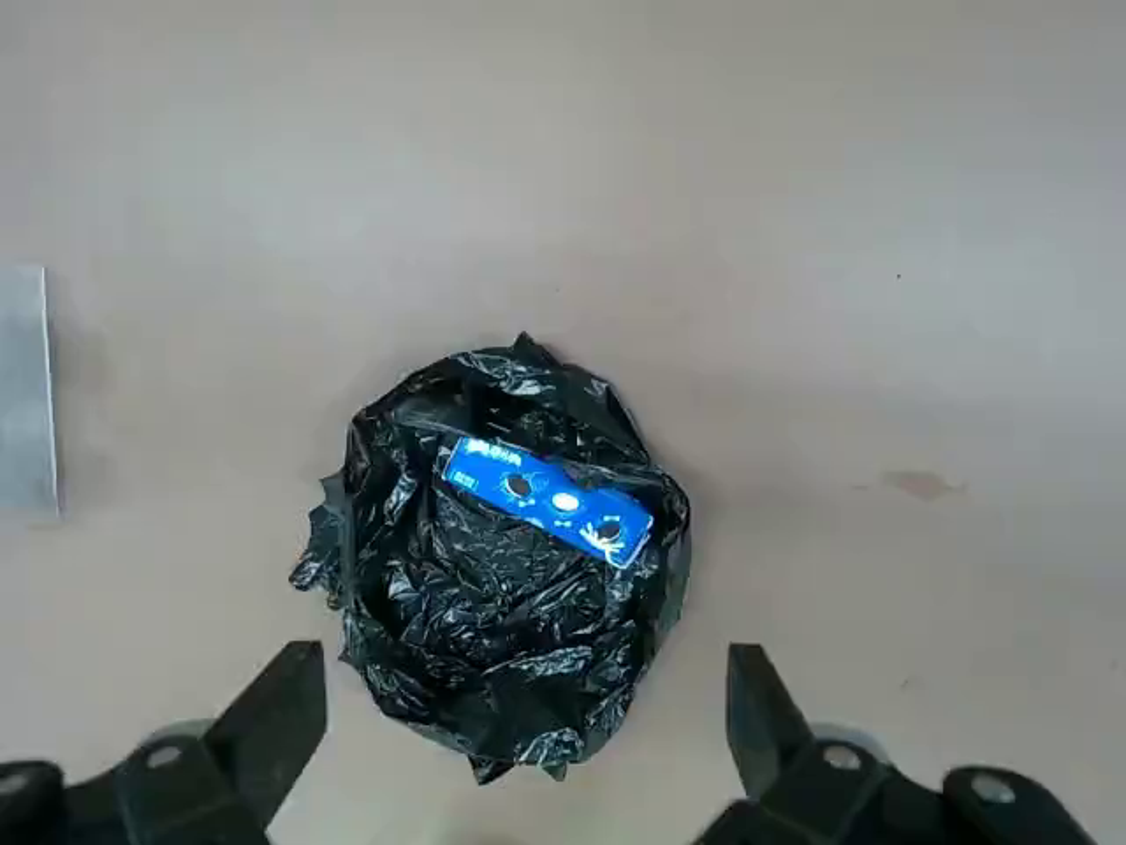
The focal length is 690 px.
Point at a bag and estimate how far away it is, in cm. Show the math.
Location: (511, 606)
Edge pixels: (384, 394), (620, 723)
Apparent span = √((620 - 384)² + (723 - 394)²) = 405 px
Real span ≈ 36.1 cm
Distance from the camera = focal length × real span / apparent span = 690 × 36.1 / 405 = 61.5 cm
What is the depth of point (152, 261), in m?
0.59
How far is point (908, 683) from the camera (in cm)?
67.3
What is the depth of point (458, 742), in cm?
60.6
